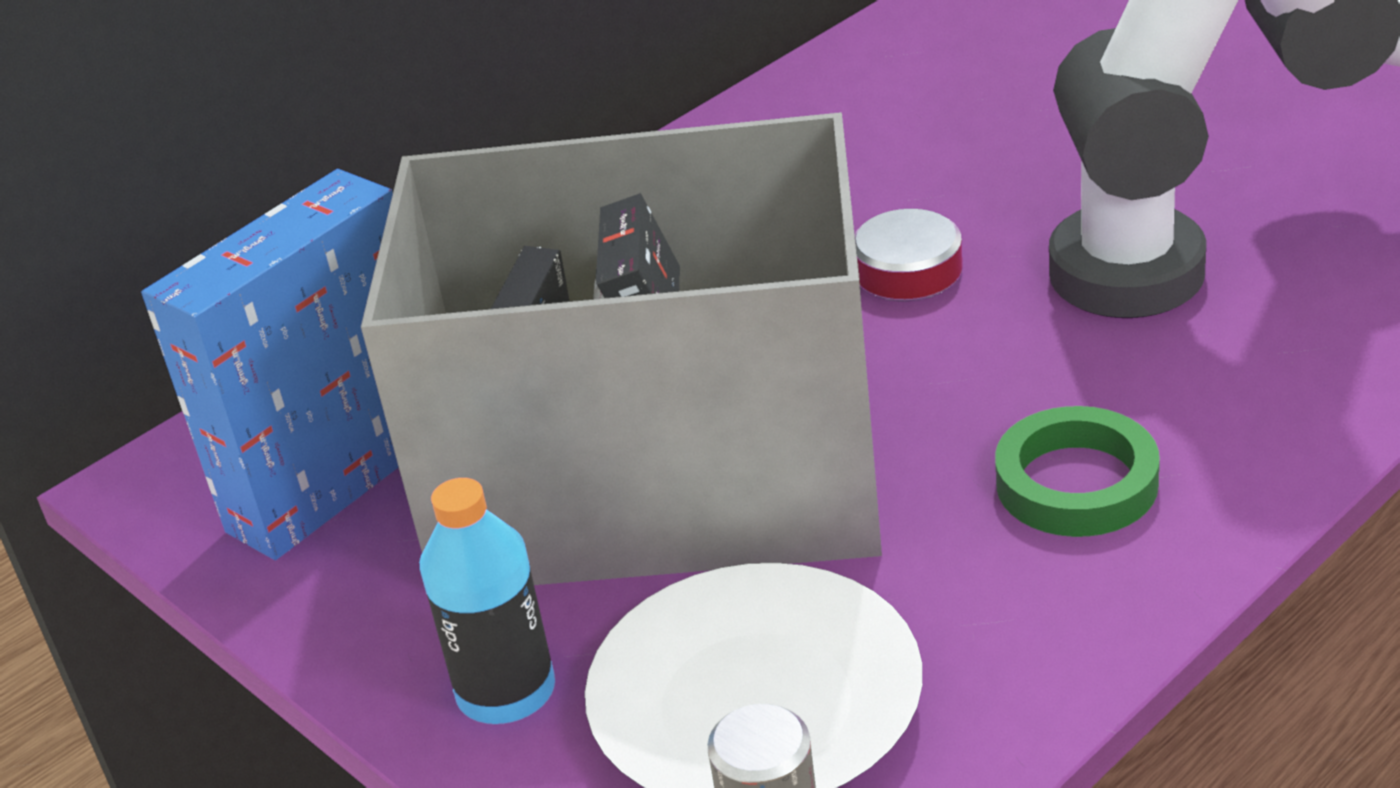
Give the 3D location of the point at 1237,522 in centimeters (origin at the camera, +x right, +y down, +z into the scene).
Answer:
(34.9, 8.3, 129.8)

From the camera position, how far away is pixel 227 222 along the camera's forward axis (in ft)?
5.239

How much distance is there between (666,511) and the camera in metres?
1.290

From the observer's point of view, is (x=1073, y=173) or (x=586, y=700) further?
(x=1073, y=173)

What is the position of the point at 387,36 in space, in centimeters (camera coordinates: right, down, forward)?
(-25.7, -29.3, 164.0)

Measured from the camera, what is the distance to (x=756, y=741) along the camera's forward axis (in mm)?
1016

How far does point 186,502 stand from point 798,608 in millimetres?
473

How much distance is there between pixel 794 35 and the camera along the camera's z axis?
6.553 feet

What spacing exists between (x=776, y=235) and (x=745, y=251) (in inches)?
0.99

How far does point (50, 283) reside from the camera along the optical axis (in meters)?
1.504

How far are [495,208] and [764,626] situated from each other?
0.349 meters

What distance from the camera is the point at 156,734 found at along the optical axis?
174.6 cm

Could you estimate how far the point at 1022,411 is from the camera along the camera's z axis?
1415mm

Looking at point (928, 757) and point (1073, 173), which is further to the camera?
point (1073, 173)

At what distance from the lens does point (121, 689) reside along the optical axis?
169.9 cm

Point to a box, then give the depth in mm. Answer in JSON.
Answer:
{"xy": [633, 252], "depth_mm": 1240}

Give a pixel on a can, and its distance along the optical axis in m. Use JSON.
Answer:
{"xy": [908, 255], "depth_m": 1.525}

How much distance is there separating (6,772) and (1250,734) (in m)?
1.289

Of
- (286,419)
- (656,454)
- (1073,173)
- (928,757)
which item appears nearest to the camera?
(928,757)
